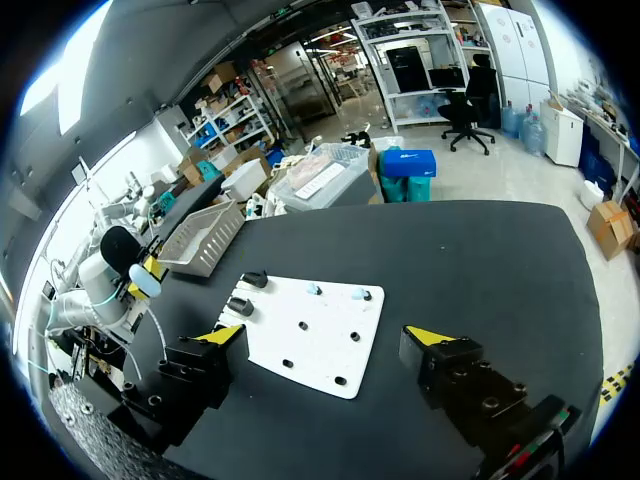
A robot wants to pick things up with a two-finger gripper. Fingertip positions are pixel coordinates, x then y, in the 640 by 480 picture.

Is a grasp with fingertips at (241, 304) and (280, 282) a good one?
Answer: No

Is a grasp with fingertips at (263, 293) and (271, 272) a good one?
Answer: Yes

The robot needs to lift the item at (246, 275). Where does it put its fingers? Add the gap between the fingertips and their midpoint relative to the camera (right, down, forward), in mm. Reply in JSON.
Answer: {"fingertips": [[240, 290], [277, 269]], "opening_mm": 89, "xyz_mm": [-128, 56, 389]}

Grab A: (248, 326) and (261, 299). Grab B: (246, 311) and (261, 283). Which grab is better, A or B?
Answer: A

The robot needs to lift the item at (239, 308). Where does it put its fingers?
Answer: [[234, 323], [254, 295]]

